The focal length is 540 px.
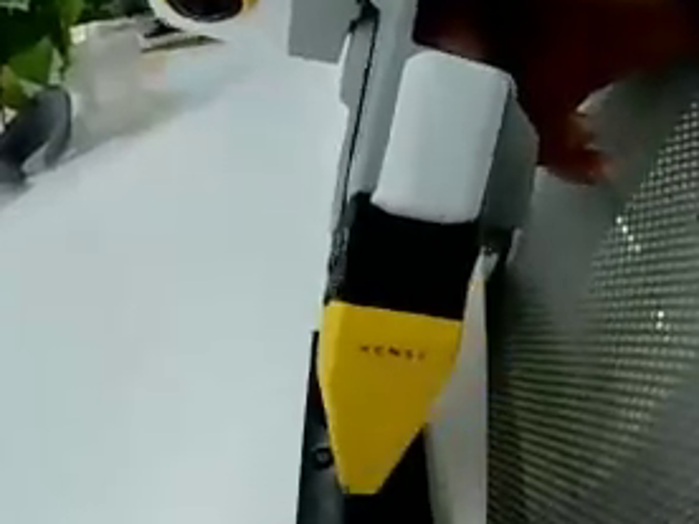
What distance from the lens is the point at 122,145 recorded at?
545 mm

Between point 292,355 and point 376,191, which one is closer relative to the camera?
point 376,191

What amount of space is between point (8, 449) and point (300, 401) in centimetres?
12.6

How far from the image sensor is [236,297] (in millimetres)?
253

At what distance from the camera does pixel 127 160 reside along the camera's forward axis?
48.5 centimetres

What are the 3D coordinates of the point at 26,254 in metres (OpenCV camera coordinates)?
(-0.233, -0.016, 0.339)

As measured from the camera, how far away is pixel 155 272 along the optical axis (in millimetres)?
286

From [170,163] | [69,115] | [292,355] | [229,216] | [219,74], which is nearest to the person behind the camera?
[292,355]

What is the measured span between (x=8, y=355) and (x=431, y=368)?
0.235 m

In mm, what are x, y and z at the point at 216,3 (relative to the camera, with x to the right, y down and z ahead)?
(-37, -75, 137)

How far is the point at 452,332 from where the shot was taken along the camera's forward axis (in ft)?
0.338

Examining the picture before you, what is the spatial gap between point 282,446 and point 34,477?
0.100 meters

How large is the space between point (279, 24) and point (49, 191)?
0.408 meters

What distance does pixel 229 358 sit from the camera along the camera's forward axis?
215mm

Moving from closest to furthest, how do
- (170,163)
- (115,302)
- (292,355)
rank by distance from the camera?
(292,355) → (115,302) → (170,163)

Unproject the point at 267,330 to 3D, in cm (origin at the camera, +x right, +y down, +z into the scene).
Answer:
(-3.6, 2.9, 22.8)

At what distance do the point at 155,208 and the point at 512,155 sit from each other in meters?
0.304

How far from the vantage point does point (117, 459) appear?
171 mm

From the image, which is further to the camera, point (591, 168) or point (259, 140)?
point (259, 140)

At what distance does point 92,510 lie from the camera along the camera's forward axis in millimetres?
152

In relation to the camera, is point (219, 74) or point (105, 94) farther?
point (219, 74)

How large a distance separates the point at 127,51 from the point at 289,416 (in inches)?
21.96

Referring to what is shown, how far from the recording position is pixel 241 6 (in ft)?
0.452
